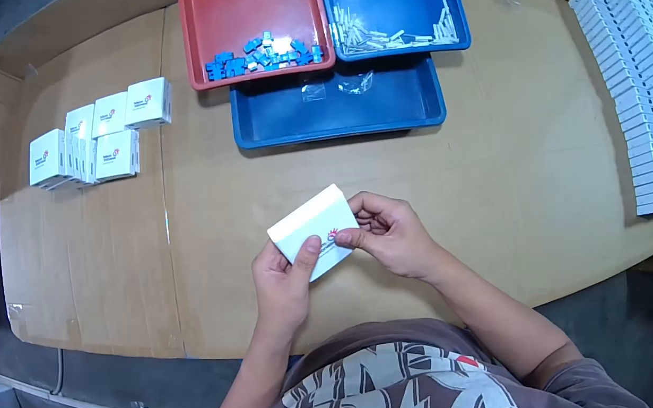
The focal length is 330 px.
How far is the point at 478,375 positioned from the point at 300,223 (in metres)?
0.245

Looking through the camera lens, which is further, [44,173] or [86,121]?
[86,121]

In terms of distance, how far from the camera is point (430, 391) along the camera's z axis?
0.262 meters

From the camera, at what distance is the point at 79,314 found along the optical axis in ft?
1.701

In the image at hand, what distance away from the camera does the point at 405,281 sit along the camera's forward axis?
52.0cm

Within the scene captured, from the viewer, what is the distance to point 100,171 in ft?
1.674

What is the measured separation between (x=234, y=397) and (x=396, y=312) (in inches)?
11.42

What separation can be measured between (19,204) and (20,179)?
0.068 m

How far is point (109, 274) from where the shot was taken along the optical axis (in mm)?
533

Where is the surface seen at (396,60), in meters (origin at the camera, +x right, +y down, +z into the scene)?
(0.134, -0.260, 0.549)

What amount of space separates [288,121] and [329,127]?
0.070 metres

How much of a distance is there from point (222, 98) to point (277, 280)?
369 millimetres

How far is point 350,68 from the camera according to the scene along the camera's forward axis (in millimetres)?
563

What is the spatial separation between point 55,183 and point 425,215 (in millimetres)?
647

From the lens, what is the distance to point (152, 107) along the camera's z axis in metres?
0.519

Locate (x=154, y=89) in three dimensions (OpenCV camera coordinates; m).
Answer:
(-0.315, -0.218, 0.522)

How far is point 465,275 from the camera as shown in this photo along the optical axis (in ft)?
1.231

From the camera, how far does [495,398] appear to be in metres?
0.223

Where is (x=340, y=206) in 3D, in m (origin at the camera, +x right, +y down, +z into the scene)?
(0.014, 0.002, 0.339)

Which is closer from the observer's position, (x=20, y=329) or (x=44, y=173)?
(x=44, y=173)
